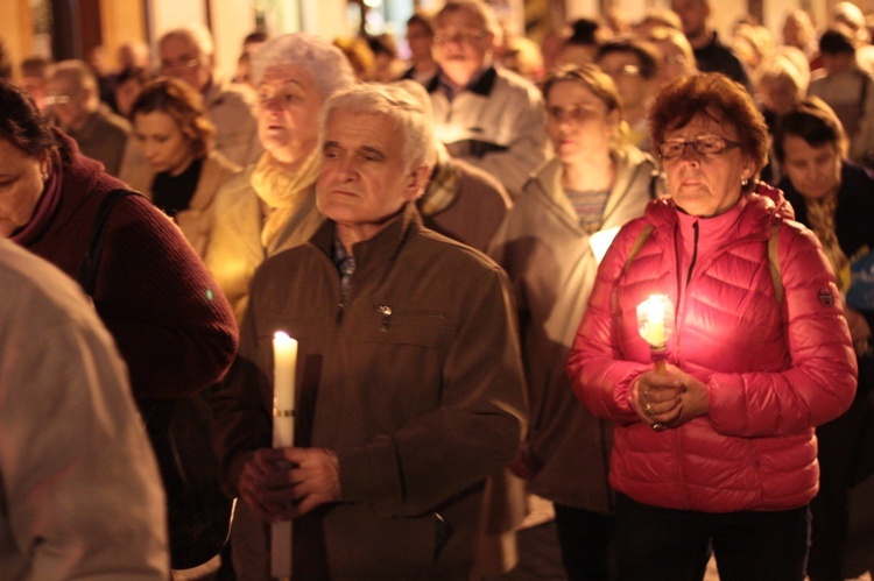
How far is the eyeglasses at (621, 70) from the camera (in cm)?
754.3
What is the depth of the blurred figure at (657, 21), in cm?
1142.6
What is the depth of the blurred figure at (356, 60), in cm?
927.7
